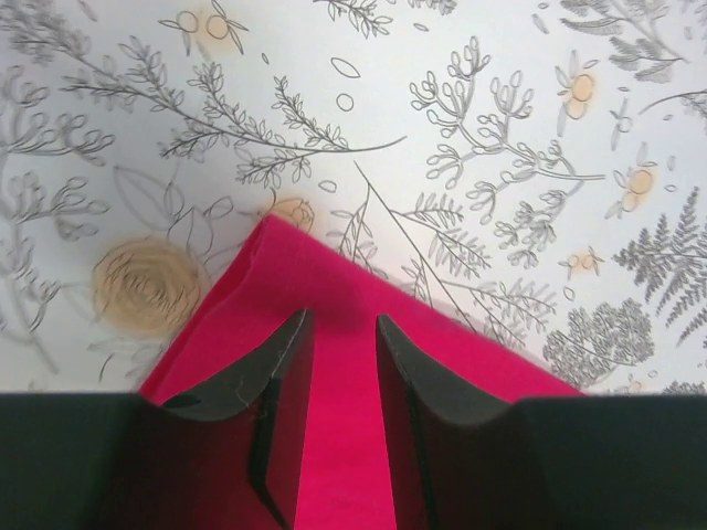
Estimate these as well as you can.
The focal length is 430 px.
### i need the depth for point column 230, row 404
The estimated depth of point column 230, row 404 from the camera is 7.1 centimeters.

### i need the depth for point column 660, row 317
The estimated depth of point column 660, row 317 from the camera is 23.3 centimeters.

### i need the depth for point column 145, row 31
The estimated depth of point column 145, row 31 from the camera is 13.3 centimeters.

